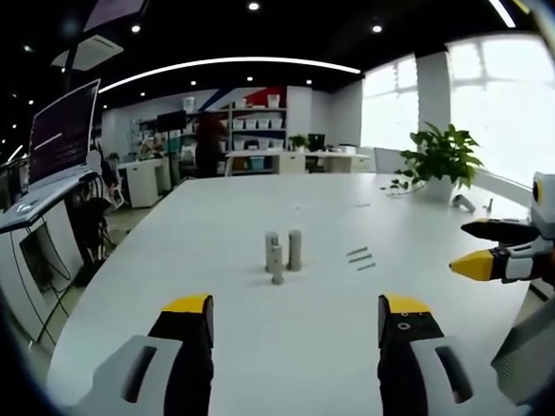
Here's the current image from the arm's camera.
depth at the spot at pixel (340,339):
18.4 cm
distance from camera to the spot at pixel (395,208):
61.1 cm
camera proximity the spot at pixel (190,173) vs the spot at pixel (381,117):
the spot at pixel (381,117)
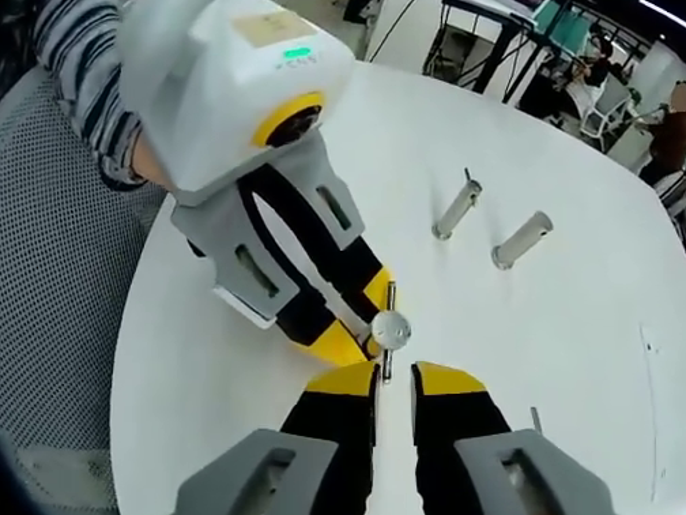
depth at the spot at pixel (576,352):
20.3 cm
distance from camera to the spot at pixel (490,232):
25.7 cm
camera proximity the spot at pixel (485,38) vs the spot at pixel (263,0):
the spot at pixel (263,0)
